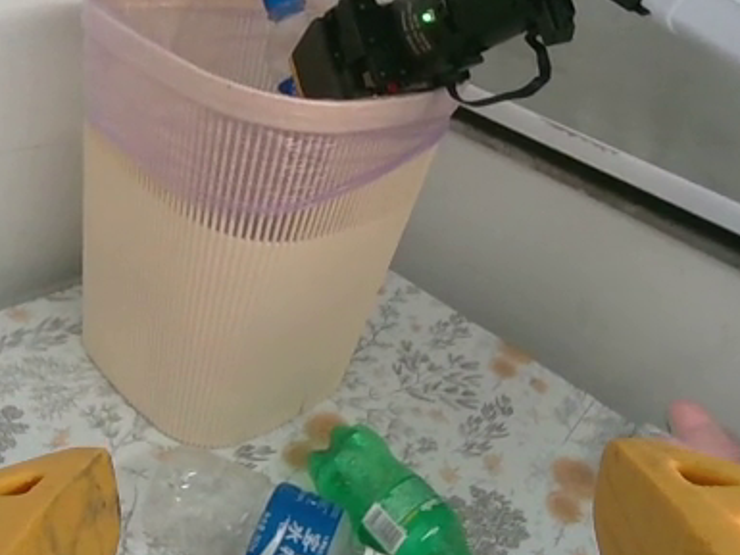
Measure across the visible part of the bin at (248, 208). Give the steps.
Real size ≈ 24.6 cm
Edge pixels: (85, 209), (410, 209)
Size in pixels = 410 - 85 = 325 px
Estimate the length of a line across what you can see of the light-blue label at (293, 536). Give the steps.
Real size ≈ 4.6 cm
Edge pixels: (258, 522), (327, 551)
Size in pixels = √((327 - 258)² + (551 - 522)²) = 75 px
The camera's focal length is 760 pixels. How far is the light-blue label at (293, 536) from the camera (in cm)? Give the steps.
Depth = focal length × real size / size in pixels = 760 × 4.6 / 75 = 46.6 cm
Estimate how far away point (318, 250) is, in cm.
51.6
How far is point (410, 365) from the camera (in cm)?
73.5
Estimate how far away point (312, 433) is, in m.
0.624
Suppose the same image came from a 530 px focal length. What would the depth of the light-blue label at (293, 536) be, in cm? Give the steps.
Depth = focal length × real size / size in pixels = 530 × 4.6 / 75 = 32.5 cm
